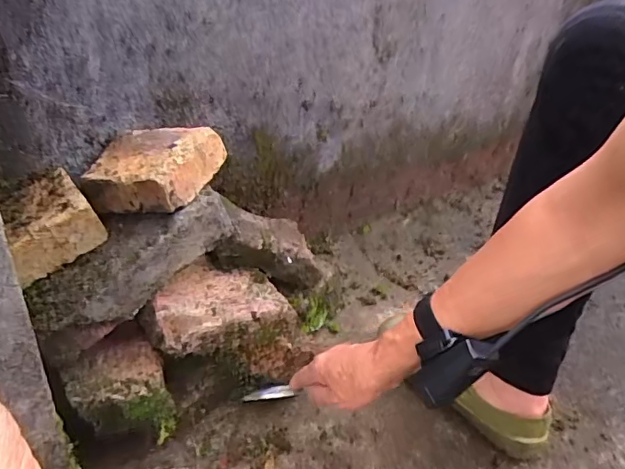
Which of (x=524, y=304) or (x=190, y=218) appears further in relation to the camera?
(x=190, y=218)

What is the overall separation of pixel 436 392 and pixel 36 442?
312 millimetres

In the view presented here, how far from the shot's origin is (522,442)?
1.855 feet

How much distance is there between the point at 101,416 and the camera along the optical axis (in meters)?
0.480

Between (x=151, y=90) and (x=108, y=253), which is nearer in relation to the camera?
(x=108, y=253)

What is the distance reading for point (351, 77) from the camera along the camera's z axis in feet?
2.672

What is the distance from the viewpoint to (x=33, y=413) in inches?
14.85

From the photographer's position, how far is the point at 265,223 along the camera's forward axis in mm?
690

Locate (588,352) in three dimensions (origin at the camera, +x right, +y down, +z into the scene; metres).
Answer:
(0.423, 0.181, 0.778)

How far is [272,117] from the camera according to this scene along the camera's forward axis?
0.749 metres

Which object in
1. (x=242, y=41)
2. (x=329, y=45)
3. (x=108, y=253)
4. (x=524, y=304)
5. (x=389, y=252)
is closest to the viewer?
(x=524, y=304)

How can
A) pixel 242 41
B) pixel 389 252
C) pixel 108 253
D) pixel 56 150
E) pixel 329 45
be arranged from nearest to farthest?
pixel 108 253 → pixel 56 150 → pixel 242 41 → pixel 329 45 → pixel 389 252

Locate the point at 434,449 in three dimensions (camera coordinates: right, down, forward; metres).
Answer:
(0.142, 0.250, 0.589)

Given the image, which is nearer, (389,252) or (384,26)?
(384,26)

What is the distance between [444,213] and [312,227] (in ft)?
1.117

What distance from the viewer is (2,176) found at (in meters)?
0.538

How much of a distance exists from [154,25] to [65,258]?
0.867 ft

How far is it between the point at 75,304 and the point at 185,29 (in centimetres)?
32.8

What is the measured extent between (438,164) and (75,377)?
0.839 m

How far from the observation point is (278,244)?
64.9 centimetres

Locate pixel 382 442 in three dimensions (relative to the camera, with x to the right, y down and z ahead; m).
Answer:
(0.081, 0.242, 0.592)

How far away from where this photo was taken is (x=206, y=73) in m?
0.641

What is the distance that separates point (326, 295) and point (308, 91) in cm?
29.9
